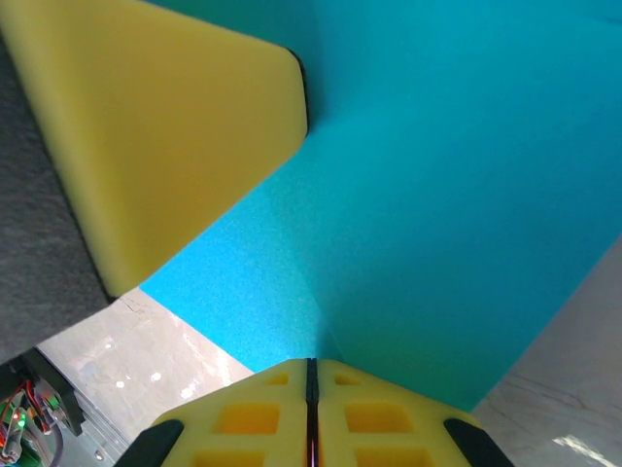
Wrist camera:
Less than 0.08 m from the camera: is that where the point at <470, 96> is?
Yes
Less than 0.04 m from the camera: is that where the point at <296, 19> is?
No
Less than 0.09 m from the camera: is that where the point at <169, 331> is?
No
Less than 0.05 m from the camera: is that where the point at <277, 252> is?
No
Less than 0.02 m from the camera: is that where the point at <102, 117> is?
No
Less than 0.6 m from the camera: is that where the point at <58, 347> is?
Yes
